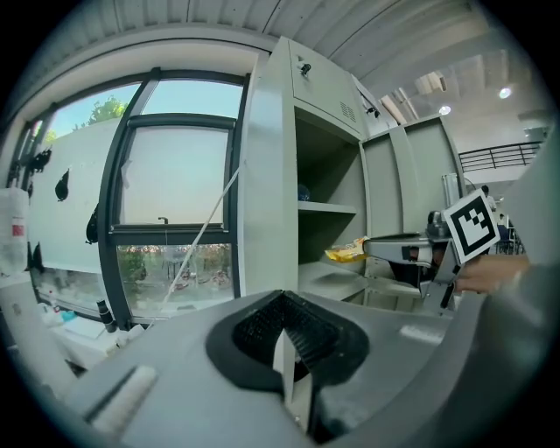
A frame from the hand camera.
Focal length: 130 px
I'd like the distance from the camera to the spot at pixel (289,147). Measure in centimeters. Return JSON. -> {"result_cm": 22.2}
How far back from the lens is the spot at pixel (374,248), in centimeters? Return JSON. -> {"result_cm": 17.8}
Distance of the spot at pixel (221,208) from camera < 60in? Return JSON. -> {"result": true}
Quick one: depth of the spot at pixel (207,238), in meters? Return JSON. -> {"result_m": 0.765}
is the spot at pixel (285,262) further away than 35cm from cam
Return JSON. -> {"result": false}
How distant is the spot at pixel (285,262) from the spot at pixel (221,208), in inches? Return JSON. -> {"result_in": 30.2}
